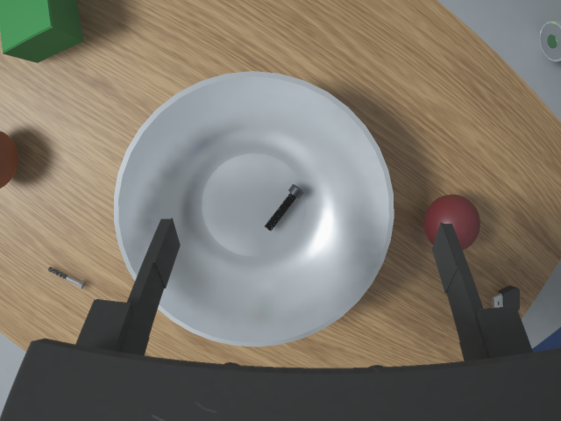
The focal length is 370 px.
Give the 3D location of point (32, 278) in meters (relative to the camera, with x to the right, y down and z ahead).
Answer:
(-0.195, 0.053, 0.247)

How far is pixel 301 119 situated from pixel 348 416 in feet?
0.58

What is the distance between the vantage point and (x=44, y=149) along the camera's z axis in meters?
0.23

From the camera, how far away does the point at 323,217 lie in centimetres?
24.3

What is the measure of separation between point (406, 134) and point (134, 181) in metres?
0.18

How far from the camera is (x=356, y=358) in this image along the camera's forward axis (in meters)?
0.28

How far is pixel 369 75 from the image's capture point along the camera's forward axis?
0.23 metres

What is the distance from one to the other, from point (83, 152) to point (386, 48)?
21.7 centimetres

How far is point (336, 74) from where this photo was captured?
0.23 metres

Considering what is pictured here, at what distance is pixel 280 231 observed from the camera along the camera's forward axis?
0.25 meters

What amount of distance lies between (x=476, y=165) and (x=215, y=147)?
18.6 centimetres

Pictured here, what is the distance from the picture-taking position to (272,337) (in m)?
0.22

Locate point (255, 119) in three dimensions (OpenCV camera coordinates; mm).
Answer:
(-15, -55, 221)

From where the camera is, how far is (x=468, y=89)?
23.6 cm
